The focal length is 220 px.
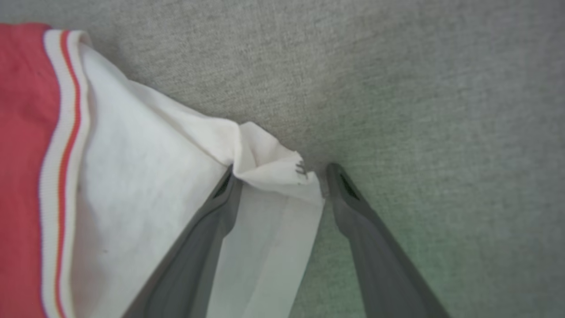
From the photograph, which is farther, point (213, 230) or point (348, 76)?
point (348, 76)

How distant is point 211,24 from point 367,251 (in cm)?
13.0

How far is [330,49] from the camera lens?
106mm

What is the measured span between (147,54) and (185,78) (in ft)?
0.092

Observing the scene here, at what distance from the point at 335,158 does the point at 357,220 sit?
43 mm

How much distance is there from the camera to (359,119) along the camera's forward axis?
0.108 metres

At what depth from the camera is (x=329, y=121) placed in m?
0.112

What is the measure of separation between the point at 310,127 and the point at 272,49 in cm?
4.6

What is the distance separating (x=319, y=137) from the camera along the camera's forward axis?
0.368 feet

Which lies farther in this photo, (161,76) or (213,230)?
(161,76)

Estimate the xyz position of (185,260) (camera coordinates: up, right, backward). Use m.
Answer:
(-0.031, -0.028, -0.062)

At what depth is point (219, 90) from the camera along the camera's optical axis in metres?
0.120

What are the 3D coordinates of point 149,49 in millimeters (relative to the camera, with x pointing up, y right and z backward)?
(62, -77, -123)

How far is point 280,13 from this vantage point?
109 millimetres

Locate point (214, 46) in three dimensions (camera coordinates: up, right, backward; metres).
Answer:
(0.060, -0.037, -0.117)

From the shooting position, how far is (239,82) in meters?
0.117

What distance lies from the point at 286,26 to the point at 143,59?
85 mm

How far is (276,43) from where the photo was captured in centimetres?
11.1

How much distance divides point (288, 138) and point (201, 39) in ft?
0.240

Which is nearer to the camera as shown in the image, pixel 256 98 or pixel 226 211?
pixel 226 211

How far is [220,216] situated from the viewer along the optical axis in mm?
79
